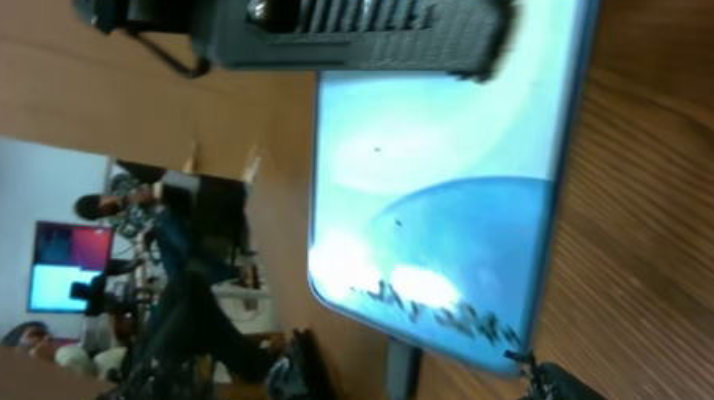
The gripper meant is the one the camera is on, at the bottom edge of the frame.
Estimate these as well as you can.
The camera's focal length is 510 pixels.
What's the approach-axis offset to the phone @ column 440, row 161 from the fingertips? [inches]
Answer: 2 in in the pointing direction.
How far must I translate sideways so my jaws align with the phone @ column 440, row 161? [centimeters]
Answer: I'd say 2 cm to the right.
